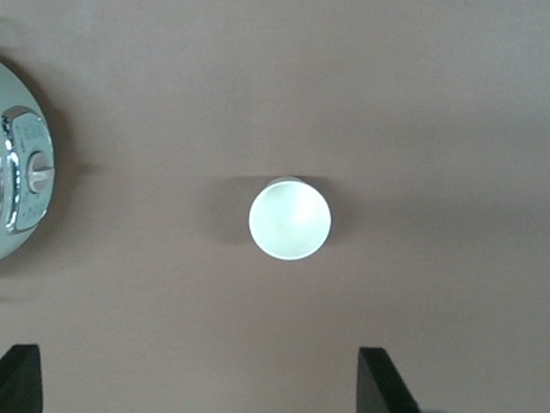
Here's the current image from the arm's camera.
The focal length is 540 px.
In this photo, does point (306, 76) lie less than 82 centimeters from the point the shot was taken from?
Yes.
Distance of point (258, 301) from the lens?
62.3 centimeters.
which one is more distant point (290, 193) or point (86, 403)
Point (86, 403).
Estimate depth: point (341, 46).
55.7 centimeters.
Tell me the distance from the camera to point (351, 223).
60.3 centimeters.
If you measured straight from point (351, 223) to point (86, 403) with a ruler, what would you get?
38.7 centimeters.
Between point (119, 110) and point (341, 46), how far is it?
24.6 centimeters.
